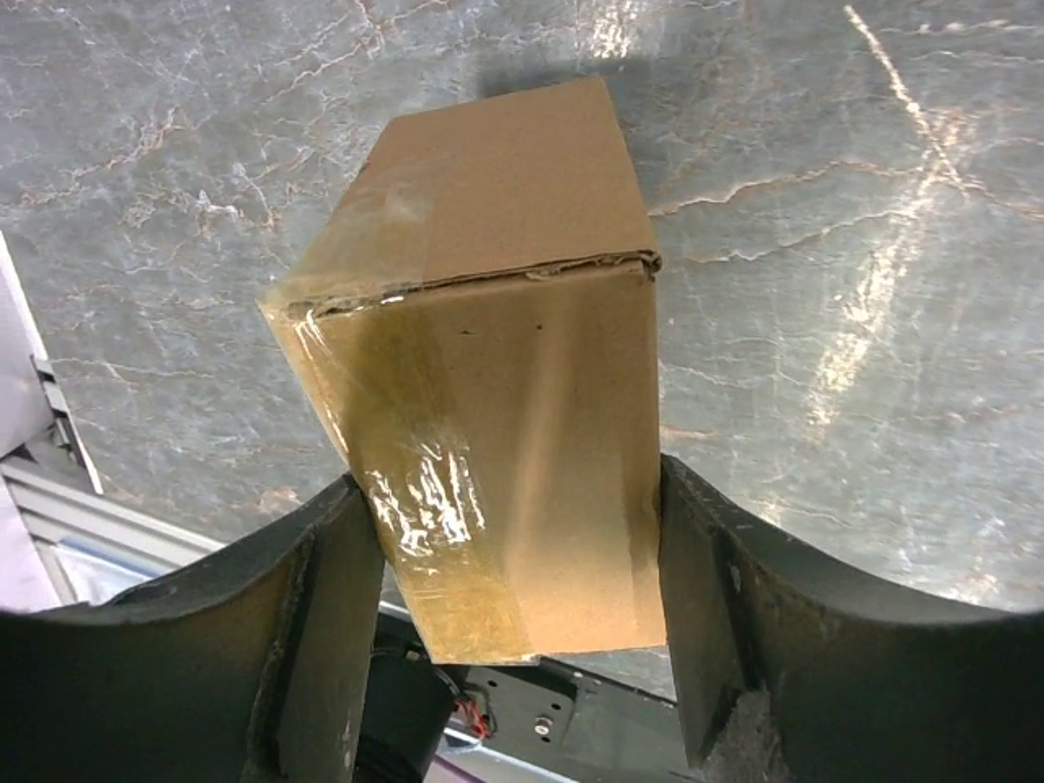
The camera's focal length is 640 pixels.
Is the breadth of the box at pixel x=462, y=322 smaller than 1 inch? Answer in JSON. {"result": false}
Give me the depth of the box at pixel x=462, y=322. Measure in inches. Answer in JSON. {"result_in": 4.0}
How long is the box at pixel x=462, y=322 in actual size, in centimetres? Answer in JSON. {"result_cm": 14.2}
